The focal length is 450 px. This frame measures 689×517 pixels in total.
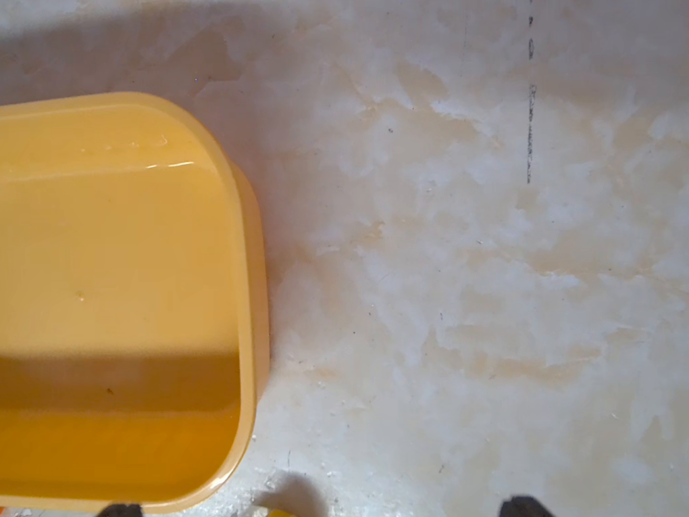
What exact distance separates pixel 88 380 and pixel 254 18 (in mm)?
214

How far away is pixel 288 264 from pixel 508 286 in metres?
0.113

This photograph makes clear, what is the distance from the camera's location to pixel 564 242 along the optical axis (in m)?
0.229

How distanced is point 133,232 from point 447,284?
175mm

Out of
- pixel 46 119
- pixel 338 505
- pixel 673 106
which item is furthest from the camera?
pixel 338 505

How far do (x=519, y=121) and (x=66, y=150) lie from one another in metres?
0.230

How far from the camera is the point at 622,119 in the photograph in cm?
22.5

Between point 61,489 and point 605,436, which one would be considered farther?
point 605,436

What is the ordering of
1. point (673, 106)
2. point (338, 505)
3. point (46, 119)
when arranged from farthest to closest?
point (338, 505) → point (673, 106) → point (46, 119)

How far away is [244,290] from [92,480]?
0.118 meters

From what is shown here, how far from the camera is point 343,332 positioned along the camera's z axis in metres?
0.242

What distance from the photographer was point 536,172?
22.9cm

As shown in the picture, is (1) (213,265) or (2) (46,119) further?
(1) (213,265)

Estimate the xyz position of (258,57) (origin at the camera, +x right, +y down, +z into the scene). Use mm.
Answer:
(-47, -99, 243)

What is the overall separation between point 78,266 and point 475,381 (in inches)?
9.06

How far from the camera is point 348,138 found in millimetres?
239

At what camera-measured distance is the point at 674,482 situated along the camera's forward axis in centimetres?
22.7

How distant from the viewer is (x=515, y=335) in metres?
0.233

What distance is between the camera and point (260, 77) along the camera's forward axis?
0.243 meters

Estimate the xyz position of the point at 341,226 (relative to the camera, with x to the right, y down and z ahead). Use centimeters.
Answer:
(-0.3, -1.5, 24.0)

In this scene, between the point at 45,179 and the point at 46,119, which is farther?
the point at 45,179

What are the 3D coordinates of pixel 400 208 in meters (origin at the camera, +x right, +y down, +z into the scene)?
(0.028, -0.023, 0.237)

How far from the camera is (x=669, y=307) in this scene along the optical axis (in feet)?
0.737
